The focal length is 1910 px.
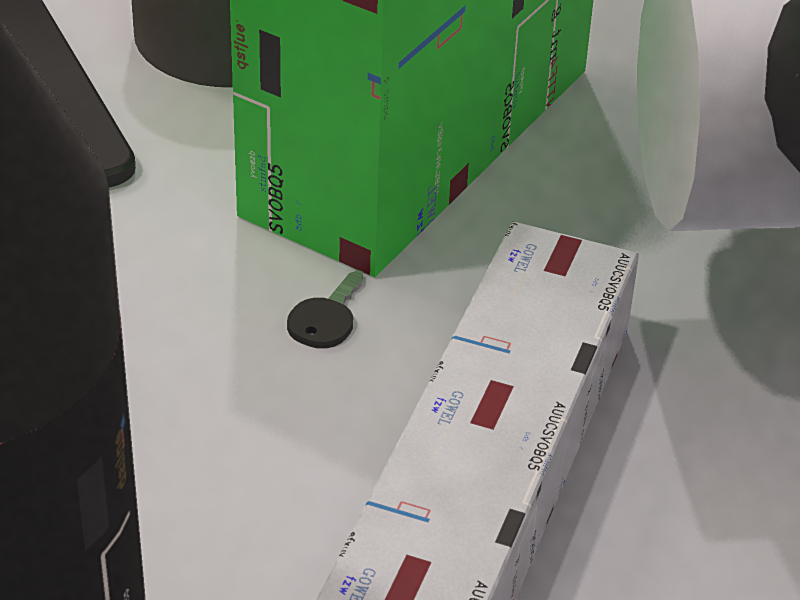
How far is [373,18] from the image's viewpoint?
600 millimetres

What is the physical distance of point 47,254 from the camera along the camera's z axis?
38.0cm

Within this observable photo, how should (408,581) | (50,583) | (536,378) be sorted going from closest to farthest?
(50,583) → (408,581) → (536,378)

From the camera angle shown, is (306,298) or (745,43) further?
(306,298)

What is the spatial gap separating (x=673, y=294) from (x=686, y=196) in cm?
10.3

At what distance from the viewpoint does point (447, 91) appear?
2.169 ft

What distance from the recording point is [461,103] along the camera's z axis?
2.216 ft

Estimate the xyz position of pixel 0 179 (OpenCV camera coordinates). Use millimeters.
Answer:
(-78, -23, 370)

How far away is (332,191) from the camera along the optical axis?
0.66 meters

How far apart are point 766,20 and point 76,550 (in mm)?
258

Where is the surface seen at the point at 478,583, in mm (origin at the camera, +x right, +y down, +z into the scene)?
(21, 78, 521)

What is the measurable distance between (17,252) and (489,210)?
34.4 cm

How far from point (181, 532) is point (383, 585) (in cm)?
8.6

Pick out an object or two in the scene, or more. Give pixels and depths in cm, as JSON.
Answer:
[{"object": "key", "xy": [325, 316], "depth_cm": 65.0}]

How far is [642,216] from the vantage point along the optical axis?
2.300 feet

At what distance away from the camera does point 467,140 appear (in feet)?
2.27

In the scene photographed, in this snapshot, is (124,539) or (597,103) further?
(597,103)

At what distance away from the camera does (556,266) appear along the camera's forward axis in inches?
24.51
